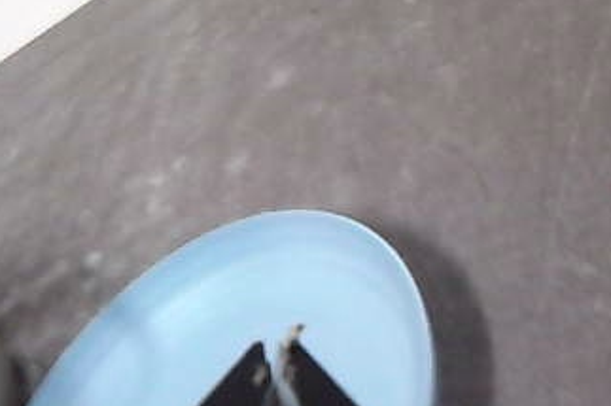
The distance from the fingertips to the blue plate near <267, 272> is 8.7 inches.
